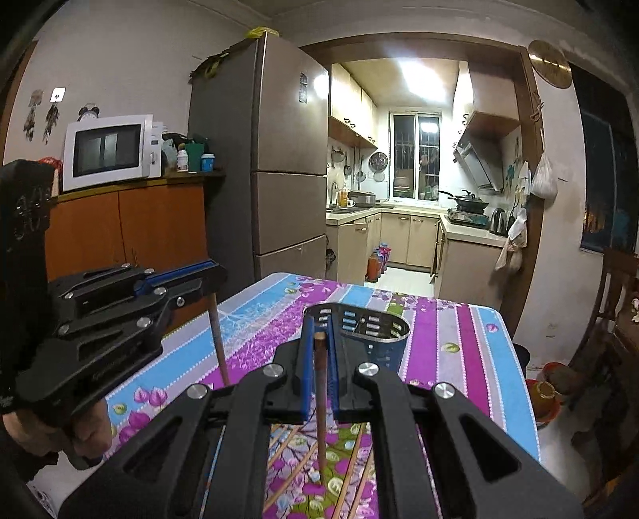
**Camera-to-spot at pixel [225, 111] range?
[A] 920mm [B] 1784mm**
A

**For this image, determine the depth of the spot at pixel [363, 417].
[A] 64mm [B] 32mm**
A

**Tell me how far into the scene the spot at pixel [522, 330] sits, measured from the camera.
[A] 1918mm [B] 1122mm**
B

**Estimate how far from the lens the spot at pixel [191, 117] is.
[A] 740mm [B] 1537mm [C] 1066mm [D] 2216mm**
C

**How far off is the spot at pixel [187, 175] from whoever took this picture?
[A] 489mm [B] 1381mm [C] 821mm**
C

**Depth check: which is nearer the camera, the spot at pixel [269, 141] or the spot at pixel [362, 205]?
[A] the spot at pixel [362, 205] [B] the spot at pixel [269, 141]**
B

